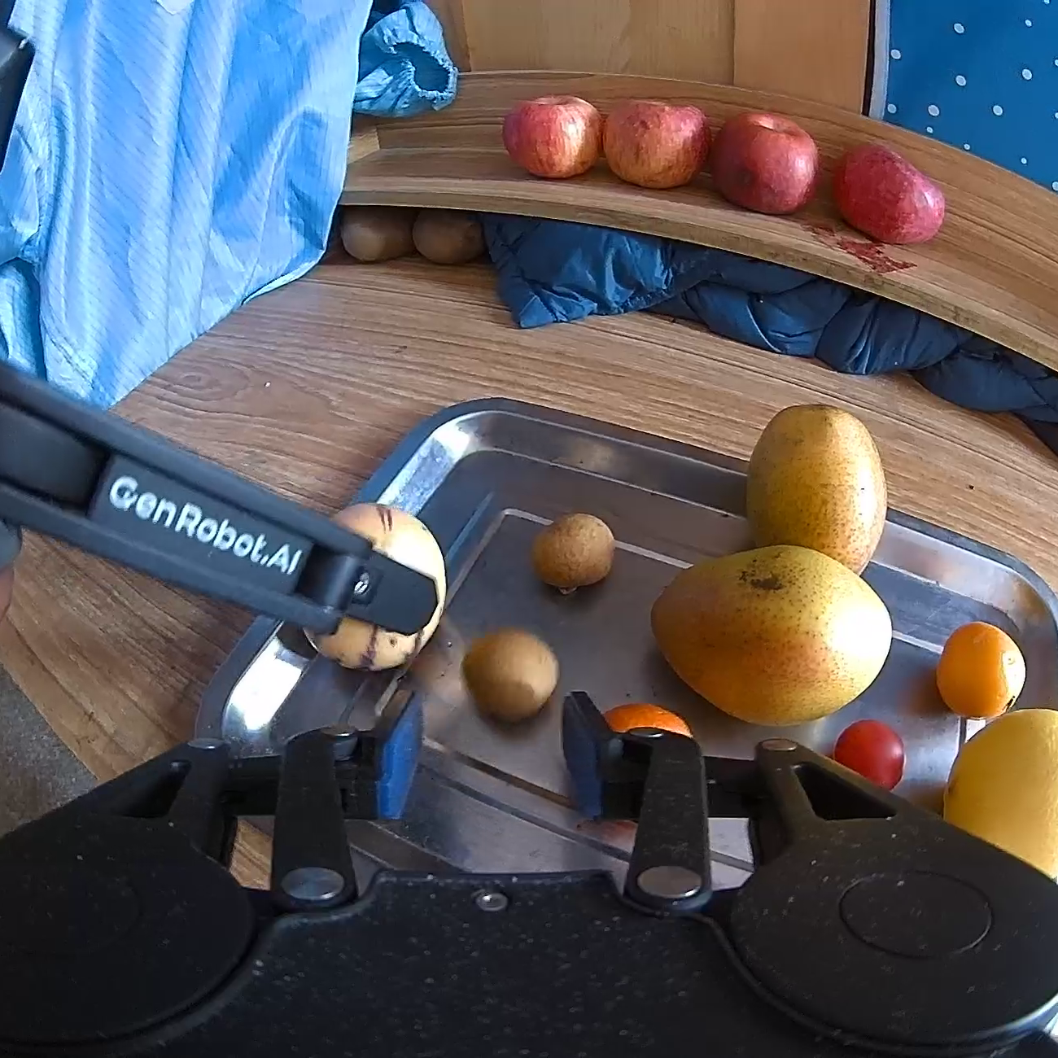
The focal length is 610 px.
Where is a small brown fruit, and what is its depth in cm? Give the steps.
Pixel: (509, 666)
Endpoints: (491, 633), (532, 715)
Apparent size = sqrt((532 - 491)**2 + (715 - 633)**2) = 92 px
Actual size ~ 2.9 cm
Distance = focal length * actual size / apparent size = 610 * 2.9 / 92 = 19.2 cm
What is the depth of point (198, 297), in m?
0.364
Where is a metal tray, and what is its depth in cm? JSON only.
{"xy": [487, 472], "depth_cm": 26.0}
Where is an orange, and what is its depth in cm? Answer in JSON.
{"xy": [980, 670], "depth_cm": 15.0}
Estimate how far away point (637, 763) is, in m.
0.098
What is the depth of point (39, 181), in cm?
22.8
